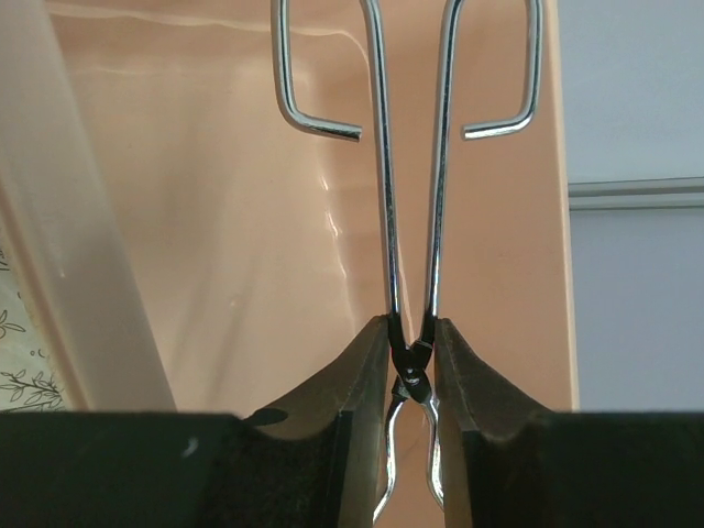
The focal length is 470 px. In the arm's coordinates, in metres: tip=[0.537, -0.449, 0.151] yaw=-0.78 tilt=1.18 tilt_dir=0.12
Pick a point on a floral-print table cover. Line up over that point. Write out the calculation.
Floral-print table cover: at (3, 382)
Where the gripper would land: (176, 298)
Offset right in the picture ≈ -0.064 m
Offset up in the picture ≈ -0.024 m
Picture right, in the arm's axes = (cos(yaw), sin(yaw)) = (cos(-0.78), sin(-0.78)) = (0.711, -0.703)
Picture up, in the arm's axes = (-sin(yaw), cos(yaw)) = (0.703, 0.711)
Move = offset right × picture right + offset up × picture up = -0.064 × (0.711, -0.703) + (-0.024) × (0.703, 0.711) = (-0.062, 0.028) m
New position = tip + move = (0.537, -0.449) + (-0.062, 0.028) = (0.475, -0.421) m
Distance to move = √((-0.062)² + 0.028²) = 0.068 m
Lined up before the move (within 0.02 m)? 0.068 ≥ 0.02, so no
